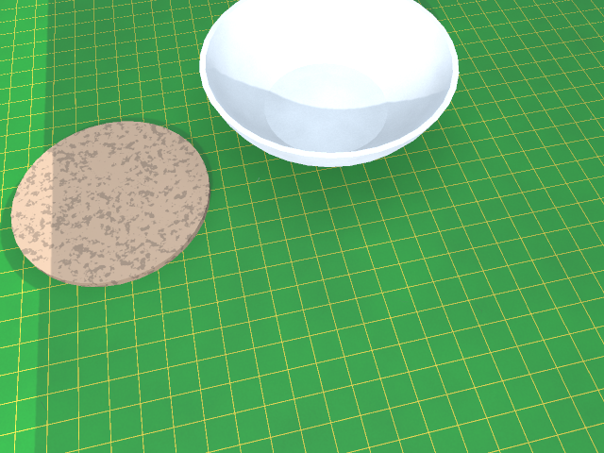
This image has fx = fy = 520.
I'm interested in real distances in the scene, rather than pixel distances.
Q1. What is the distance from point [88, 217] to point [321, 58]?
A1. About 163 millimetres

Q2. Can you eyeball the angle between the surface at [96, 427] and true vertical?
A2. About 90°

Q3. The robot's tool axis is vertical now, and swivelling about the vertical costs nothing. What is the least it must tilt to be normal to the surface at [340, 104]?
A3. About 0°

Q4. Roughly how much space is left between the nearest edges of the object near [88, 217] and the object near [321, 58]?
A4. About 27 millimetres

